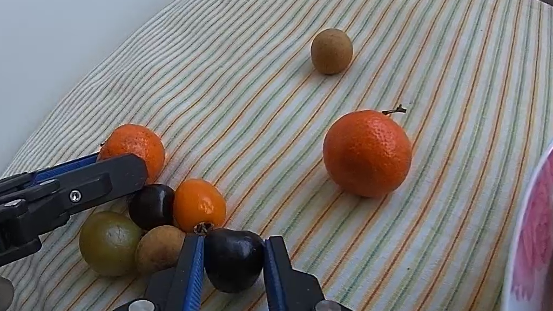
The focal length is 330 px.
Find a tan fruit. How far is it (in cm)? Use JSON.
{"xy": [160, 249], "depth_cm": 13.2}
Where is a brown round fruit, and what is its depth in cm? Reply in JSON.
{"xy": [330, 51], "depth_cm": 17.3}
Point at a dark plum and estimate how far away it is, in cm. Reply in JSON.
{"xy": [233, 260], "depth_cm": 11.3}
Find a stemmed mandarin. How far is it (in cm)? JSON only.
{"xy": [367, 152], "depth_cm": 11.5}
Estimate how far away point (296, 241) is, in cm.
13.3
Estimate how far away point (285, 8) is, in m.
0.23
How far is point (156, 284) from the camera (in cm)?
9.2
